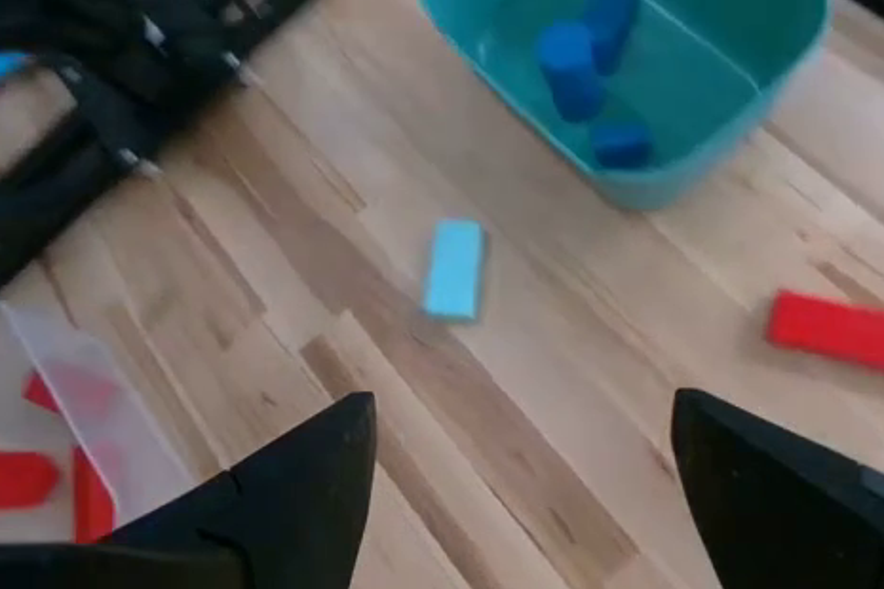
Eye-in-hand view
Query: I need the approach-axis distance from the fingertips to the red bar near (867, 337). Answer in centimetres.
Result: 19.9 centimetres.
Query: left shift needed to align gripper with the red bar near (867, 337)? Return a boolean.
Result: False
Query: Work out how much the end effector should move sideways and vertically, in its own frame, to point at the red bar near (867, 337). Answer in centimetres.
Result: Right: 19.5 centimetres; down: 7.0 centimetres.
